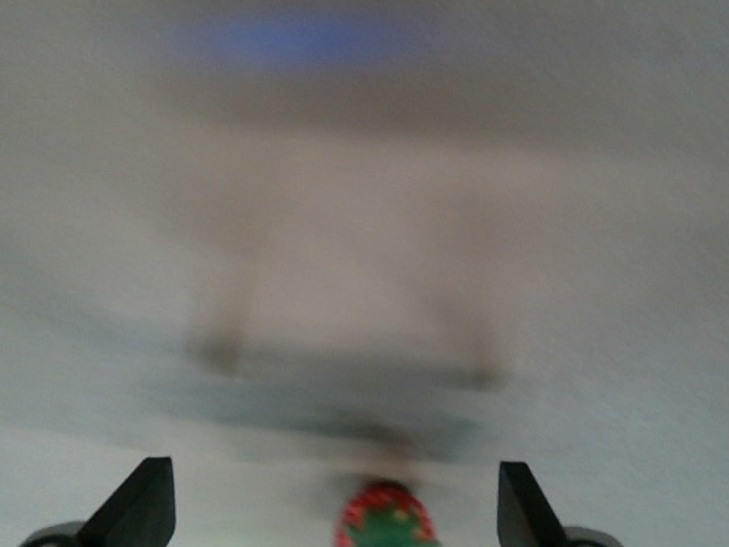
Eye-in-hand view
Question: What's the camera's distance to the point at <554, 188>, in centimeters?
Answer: 10.8 cm

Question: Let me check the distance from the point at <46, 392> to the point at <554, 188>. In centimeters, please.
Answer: 14.6 cm

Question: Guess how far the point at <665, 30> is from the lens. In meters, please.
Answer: 0.089 m

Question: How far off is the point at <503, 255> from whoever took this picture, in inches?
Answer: 4.7 in

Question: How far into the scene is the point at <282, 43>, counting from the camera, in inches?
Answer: 3.8 in

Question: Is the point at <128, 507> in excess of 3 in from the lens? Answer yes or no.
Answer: yes

